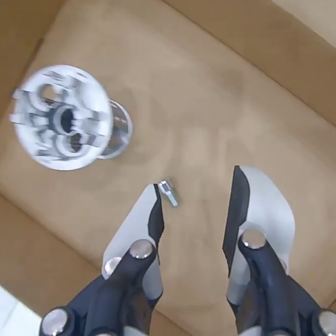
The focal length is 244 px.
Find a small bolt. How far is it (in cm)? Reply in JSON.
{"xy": [168, 195], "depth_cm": 18.9}
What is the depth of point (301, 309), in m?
0.07
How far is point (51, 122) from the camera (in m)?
0.14
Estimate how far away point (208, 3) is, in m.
0.14
